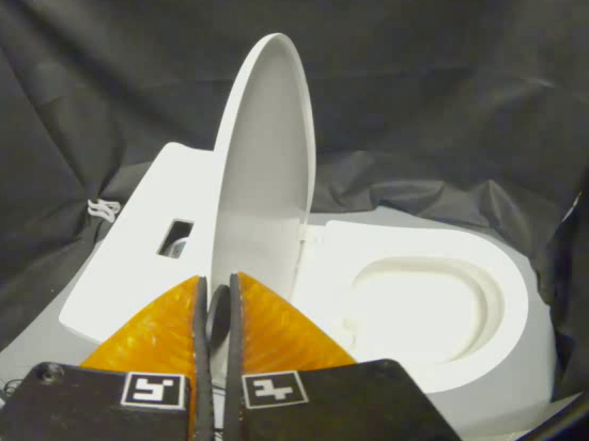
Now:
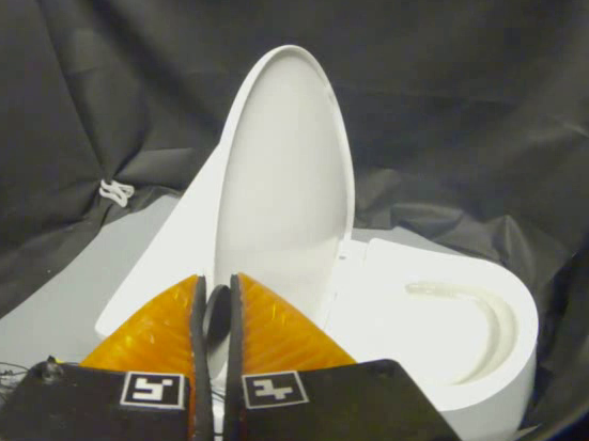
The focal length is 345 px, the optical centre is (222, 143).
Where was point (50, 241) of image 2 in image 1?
[50, 263]
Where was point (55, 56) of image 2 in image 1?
[23, 90]
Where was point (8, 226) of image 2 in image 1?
[8, 253]
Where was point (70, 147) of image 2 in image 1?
[52, 173]
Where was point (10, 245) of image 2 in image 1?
[13, 270]
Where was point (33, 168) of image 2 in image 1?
[22, 196]
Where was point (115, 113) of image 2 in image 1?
[88, 135]
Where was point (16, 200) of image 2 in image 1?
[11, 228]
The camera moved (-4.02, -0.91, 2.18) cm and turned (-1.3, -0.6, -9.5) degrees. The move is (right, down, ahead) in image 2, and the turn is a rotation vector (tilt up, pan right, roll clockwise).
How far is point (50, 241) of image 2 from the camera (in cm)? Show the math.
Match in image 1: (50, 263)
Lens distortion: too large to triangulate
Estimated depth ≈ 41.0 cm
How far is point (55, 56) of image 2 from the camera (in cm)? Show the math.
Match in image 1: (23, 90)
Lens distortion: too large to triangulate
Estimated depth ≈ 43.2 cm
